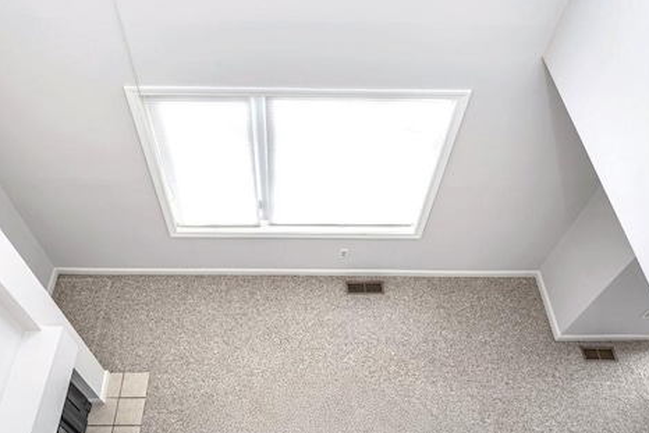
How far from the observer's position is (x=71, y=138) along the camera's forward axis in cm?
253

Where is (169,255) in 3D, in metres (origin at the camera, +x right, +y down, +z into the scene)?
(-0.94, 0.24, 3.25)

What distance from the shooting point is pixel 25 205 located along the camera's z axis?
2.85 meters

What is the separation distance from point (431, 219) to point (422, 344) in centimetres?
74

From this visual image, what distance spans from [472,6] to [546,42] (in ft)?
1.22

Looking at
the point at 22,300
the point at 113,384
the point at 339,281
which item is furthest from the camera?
the point at 339,281

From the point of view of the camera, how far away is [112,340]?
308cm

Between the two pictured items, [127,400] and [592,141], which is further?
[127,400]

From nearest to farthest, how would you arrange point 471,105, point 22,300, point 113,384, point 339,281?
point 22,300 → point 471,105 → point 113,384 → point 339,281

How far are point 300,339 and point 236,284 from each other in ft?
1.78

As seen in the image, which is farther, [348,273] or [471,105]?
[348,273]

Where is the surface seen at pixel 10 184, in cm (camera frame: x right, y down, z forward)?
(-159, -16, 273)

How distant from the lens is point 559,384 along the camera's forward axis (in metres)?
3.04

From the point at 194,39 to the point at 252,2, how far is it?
0.94ft

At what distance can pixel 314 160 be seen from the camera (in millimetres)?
2783

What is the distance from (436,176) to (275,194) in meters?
0.85

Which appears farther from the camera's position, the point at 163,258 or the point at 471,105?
the point at 163,258

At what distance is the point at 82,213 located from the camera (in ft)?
9.60

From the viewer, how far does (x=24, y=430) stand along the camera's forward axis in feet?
5.97

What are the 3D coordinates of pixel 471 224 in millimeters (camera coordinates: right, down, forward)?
(829, 50, 3105)

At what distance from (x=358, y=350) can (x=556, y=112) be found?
1620mm

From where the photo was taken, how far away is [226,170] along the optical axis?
282 cm

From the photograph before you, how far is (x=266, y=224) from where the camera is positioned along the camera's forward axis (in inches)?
123
